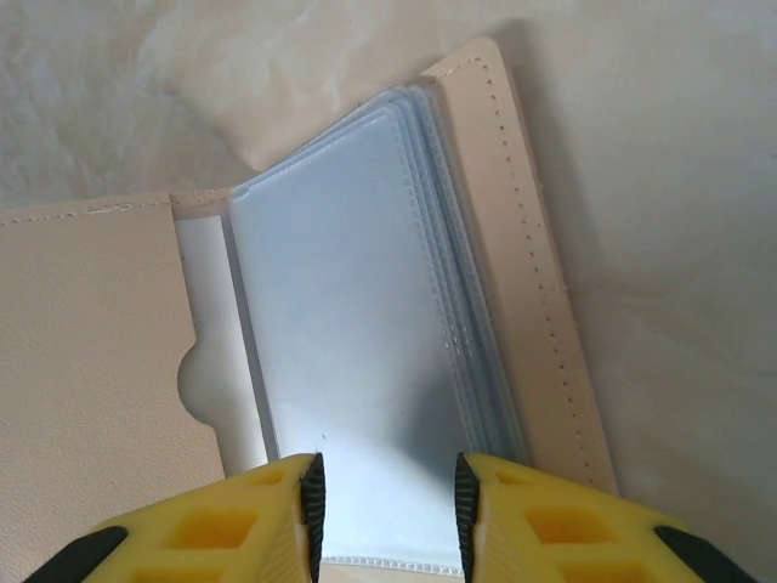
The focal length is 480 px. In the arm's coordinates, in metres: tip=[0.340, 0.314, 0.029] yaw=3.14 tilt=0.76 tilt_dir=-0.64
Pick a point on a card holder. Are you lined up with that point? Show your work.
Card holder: pixel (522, 267)
Going straight down, the gripper lands at: (419, 462)
Offset right in the picture ≈ 0.020 m
Offset up in the picture ≈ 0.041 m
Picture right, in the arm's axes = (cos(yaw), sin(yaw)) = (cos(3.14), sin(3.14)) = (-1.000, 0.002)
Picture up, in the arm's axes = (-sin(yaw), cos(yaw)) = (-0.002, -1.000)
Move = offset right × picture right + offset up × picture up = 0.020 × (-1.000, 0.002) + 0.041 × (-0.002, -1.000) = (-0.020, -0.041) m
Goal = tip + move = (0.340, 0.314) + (-0.020, -0.041) = (0.320, 0.273) m
Length of the move = √((-0.020)² + (-0.041)²) = 0.046 m
Lined up (within 0.02 m)? 0.046 ≥ 0.02, so no
